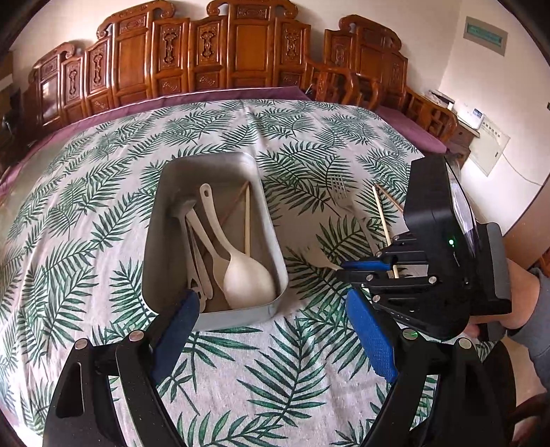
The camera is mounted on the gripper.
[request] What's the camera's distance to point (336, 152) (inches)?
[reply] 16 inches
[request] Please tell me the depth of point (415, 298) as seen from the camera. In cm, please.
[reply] 13 centimeters
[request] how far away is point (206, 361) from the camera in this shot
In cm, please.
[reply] 16 centimeters
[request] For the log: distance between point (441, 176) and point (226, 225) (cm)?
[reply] 23 centimeters
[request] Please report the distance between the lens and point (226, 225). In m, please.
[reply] 0.26 meters
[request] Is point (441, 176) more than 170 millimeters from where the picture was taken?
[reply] no
